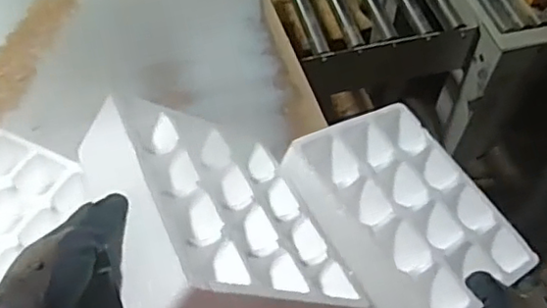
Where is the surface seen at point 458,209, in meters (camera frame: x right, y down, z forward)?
(0.216, 0.065, 0.709)

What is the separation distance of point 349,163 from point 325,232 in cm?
8.5

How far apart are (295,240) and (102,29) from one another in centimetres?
63.0

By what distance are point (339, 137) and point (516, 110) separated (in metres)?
0.787

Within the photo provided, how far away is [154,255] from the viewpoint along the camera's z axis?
1.405 ft

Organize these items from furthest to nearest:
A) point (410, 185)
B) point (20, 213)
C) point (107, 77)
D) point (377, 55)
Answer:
point (377, 55) → point (107, 77) → point (20, 213) → point (410, 185)

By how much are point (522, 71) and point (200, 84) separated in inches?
26.74

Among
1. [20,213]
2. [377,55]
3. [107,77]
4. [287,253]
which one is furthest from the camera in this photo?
[377,55]

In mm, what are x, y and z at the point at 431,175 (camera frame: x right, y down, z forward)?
(188, 25, 720)

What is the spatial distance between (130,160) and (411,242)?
0.307 metres

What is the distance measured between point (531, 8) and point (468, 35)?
14.5cm

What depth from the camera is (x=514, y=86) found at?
1.262 metres

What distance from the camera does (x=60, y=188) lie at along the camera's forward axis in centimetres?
76.3

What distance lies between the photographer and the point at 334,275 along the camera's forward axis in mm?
532

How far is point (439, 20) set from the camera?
1.316 metres

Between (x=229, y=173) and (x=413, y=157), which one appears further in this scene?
(x=413, y=157)

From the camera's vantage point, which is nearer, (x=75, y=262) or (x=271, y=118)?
(x=75, y=262)

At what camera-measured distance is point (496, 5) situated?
4.073ft

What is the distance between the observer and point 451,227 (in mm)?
651

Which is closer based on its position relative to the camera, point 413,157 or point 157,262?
point 157,262

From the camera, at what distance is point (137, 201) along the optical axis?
470 millimetres

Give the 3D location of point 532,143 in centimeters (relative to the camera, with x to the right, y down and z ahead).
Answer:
(58.6, -2.3, 136.2)

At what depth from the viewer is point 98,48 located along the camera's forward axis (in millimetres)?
1021
